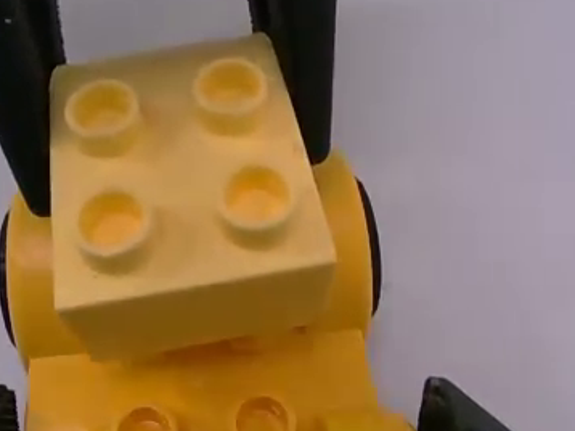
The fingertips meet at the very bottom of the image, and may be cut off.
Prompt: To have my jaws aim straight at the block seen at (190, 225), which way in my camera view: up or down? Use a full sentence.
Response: In this camera frame, the fingers aim at the block seen at (190, 225) once they move up.

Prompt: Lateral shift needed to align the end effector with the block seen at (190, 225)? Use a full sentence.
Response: The TCP must translate sideways to align with the block seen at (190, 225), by 3 mm to the left.

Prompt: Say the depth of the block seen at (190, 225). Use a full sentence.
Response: The block seen at (190, 225) sits 78 mm from the camera.

